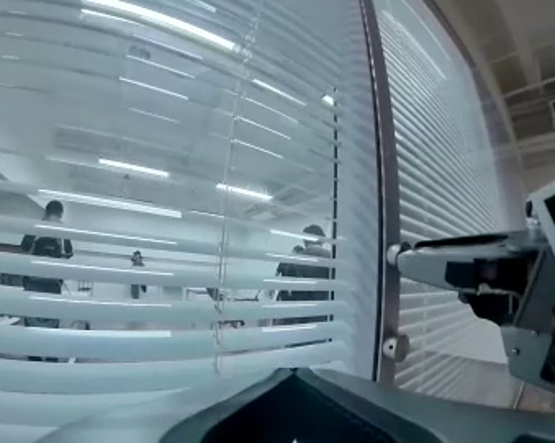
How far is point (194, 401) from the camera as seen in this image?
13.5cm

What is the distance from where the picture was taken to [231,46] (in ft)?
0.674

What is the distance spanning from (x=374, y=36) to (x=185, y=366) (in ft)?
1.542

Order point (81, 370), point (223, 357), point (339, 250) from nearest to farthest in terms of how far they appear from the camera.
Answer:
point (81, 370) < point (223, 357) < point (339, 250)

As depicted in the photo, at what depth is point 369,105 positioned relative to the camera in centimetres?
28.1

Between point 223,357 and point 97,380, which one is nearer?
point 97,380

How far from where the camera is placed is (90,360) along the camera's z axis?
4.53 inches

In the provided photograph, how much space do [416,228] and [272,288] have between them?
224 millimetres

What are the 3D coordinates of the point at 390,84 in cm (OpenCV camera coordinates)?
(16.2, -20.8, 32.8)

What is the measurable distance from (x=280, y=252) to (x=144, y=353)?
12.5 centimetres

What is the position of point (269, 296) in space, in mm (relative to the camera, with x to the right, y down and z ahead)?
(-7, 61, 192)

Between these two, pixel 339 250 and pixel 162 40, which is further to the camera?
pixel 339 250

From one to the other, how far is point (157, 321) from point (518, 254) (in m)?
0.241

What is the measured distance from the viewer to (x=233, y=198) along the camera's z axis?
193 mm

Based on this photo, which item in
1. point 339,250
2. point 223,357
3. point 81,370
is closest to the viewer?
point 81,370

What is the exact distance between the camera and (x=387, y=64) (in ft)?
1.096

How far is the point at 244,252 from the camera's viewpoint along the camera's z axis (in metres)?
0.186

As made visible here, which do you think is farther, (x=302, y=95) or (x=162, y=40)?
(x=302, y=95)

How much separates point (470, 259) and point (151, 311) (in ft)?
0.725

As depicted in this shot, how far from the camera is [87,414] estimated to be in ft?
0.324

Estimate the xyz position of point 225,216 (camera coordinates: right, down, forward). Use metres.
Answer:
(-0.040, -0.004, 0.186)

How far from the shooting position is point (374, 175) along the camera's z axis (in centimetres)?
25.9

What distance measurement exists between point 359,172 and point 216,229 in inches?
6.56
